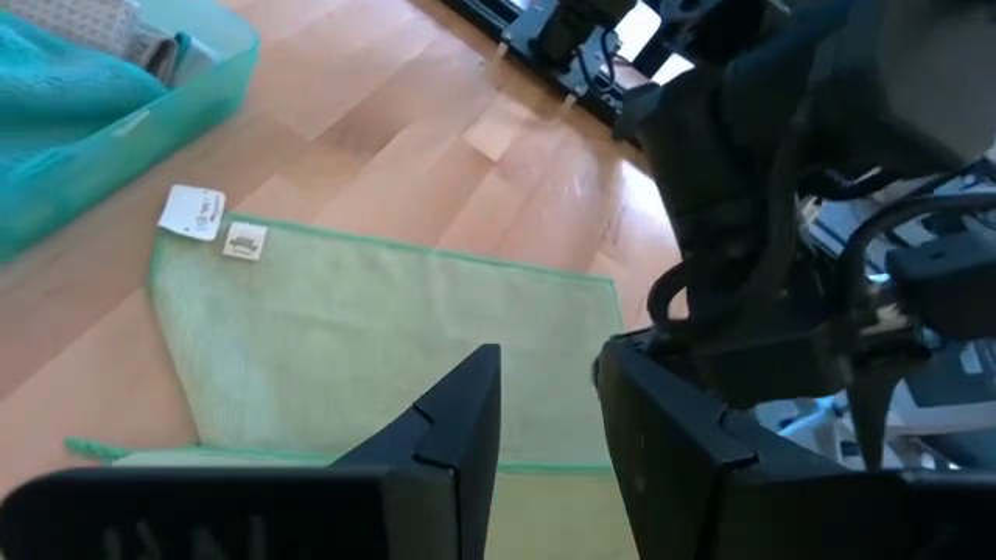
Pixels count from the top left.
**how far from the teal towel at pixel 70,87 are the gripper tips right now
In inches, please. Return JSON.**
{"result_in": 15.0}

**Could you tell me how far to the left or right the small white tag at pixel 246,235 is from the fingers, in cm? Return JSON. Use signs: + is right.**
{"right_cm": -20.3}

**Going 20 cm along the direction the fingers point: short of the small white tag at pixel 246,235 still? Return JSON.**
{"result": true}

